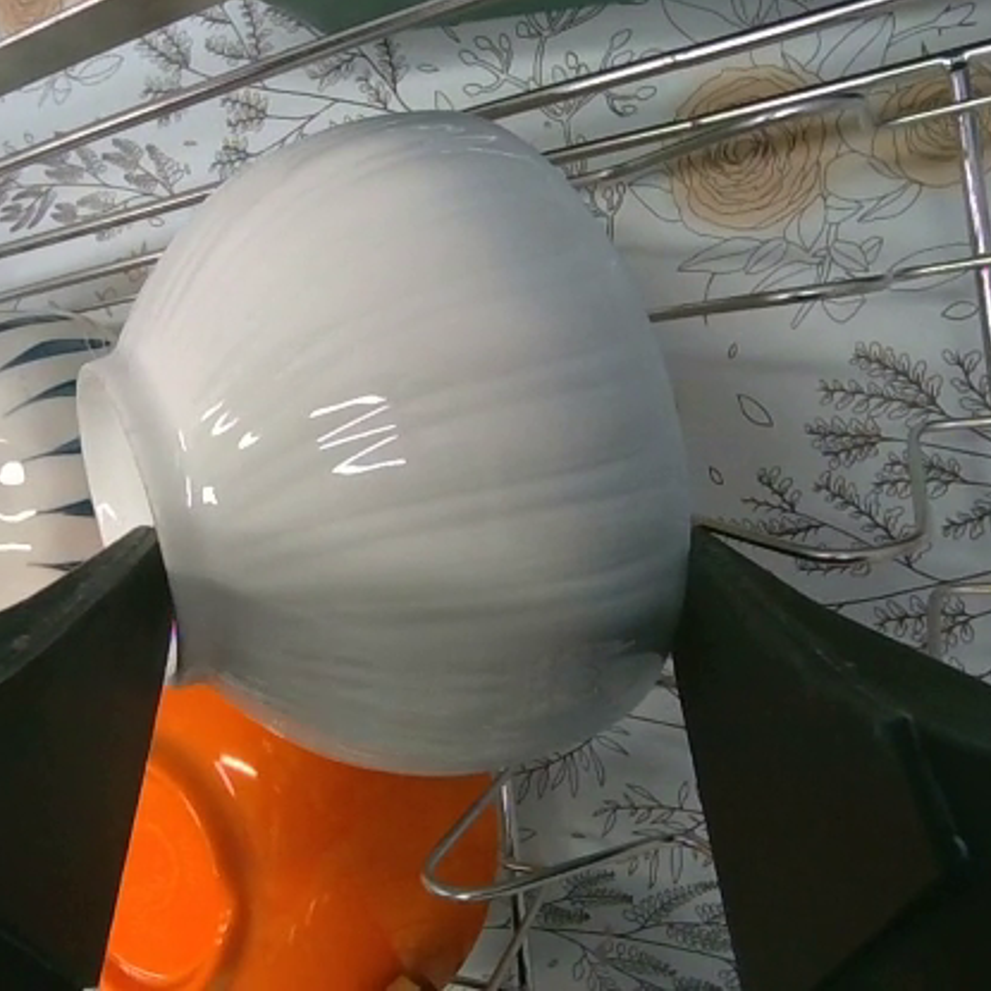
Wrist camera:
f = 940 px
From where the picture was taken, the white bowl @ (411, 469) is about 0.12 m away.
